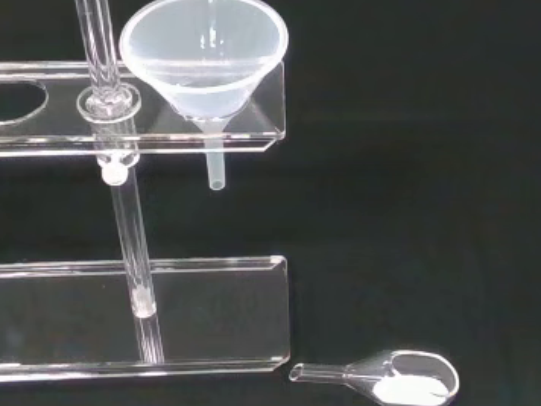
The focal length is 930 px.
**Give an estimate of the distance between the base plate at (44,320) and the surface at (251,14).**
27 cm.

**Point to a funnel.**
(204,52)

